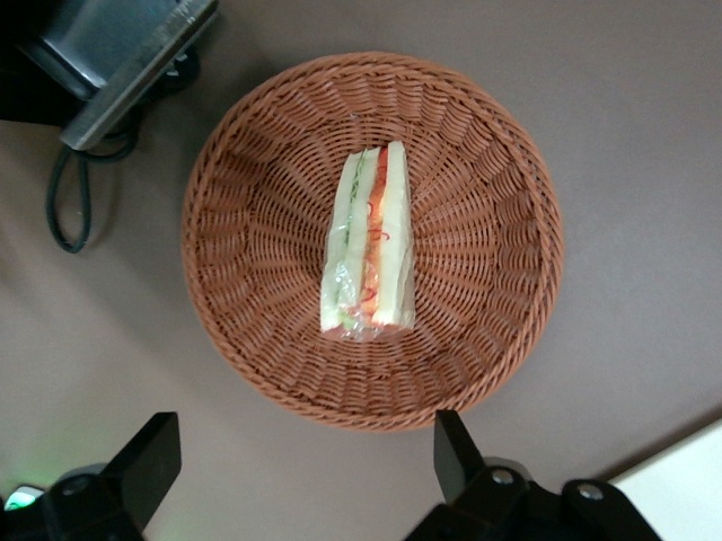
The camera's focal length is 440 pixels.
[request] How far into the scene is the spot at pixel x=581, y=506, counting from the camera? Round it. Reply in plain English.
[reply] The range from the camera to the spot at pixel x=581, y=506 is 0.09 meters.
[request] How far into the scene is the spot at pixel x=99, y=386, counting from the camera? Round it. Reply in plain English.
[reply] The range from the camera to the spot at pixel x=99, y=386 is 0.47 meters.
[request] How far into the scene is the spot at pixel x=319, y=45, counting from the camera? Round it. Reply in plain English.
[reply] The range from the camera to the spot at pixel x=319, y=45 is 0.36 meters.
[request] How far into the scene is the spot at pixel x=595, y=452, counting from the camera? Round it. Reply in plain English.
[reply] The range from the camera to the spot at pixel x=595, y=452 is 0.40 meters.
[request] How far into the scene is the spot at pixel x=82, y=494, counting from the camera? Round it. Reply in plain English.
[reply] The range from the camera to the spot at pixel x=82, y=494 is 0.10 meters.
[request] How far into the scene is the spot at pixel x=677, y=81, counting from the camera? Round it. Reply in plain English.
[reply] The range from the camera to the spot at pixel x=677, y=81 is 0.32 meters.
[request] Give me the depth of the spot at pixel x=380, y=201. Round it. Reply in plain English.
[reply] The spot at pixel x=380, y=201 sits 0.30 meters from the camera.
